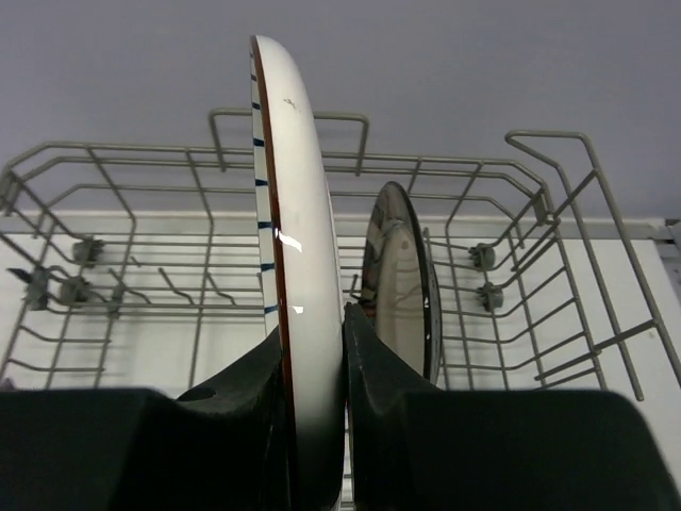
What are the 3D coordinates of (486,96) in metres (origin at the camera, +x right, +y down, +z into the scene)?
(0.123, -0.138, 0.355)

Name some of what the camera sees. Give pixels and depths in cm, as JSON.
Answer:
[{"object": "dark plate", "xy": [399, 287], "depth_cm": 35.4}, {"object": "striped plate", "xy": [298, 213], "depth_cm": 10.1}]

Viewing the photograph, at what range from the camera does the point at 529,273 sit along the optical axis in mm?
513

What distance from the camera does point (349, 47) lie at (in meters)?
0.310

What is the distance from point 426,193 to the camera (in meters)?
0.464

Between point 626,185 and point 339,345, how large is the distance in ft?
1.721

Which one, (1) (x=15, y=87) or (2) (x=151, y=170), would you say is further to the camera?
(2) (x=151, y=170)

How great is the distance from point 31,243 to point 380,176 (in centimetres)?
41.1

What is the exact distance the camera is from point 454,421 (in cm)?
3.2

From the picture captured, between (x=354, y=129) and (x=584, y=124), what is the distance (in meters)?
0.216

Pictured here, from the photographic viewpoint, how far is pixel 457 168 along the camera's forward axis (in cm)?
42.9

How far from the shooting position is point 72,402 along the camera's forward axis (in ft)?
0.110

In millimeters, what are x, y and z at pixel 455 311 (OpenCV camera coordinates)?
(126, 59, 467)

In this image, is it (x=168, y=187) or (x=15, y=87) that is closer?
(x=15, y=87)

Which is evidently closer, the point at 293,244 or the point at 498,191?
the point at 293,244

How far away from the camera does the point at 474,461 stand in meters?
0.030

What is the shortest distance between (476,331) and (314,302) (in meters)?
0.404

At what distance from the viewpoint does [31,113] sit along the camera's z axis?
35.7cm
